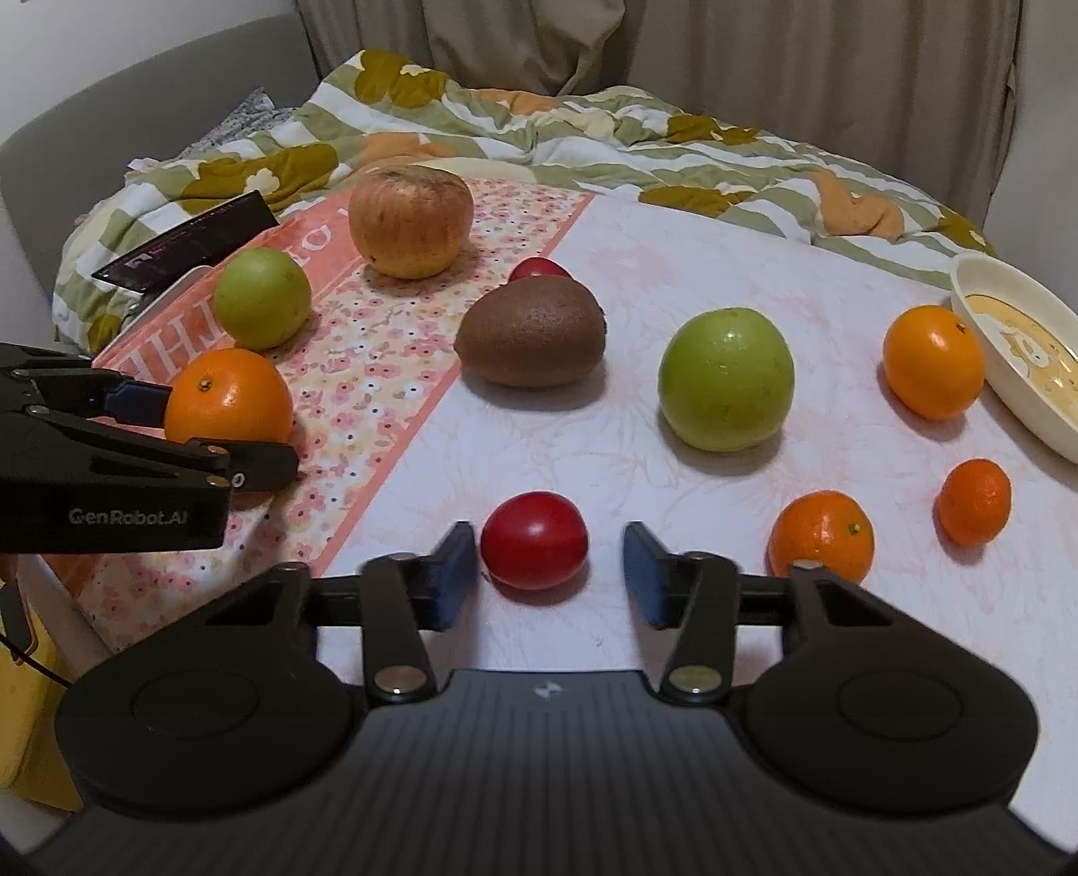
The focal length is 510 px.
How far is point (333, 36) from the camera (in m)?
1.169
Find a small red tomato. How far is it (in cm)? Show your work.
Pixel: (534, 540)
Endpoints: (518, 495), (549, 589)
Apparent size = sqrt((549 - 518)^2 + (589 - 495)^2) = 99 px
Real size: about 3.0 cm
Distance = focal length * real size / apparent size = 510 * 3.0 / 99 = 15.5 cm
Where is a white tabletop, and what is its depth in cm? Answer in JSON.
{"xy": [674, 513], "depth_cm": 17.4}
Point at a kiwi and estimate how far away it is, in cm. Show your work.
Pixel: (533, 331)
Endpoints: (458, 331), (606, 331)
Apparent size = 606 - 458 = 148 px
Real size: about 6.0 cm
Distance = focal length * real size / apparent size = 510 * 6.0 / 148 = 20.7 cm
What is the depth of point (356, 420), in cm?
20.6
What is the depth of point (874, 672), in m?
0.050
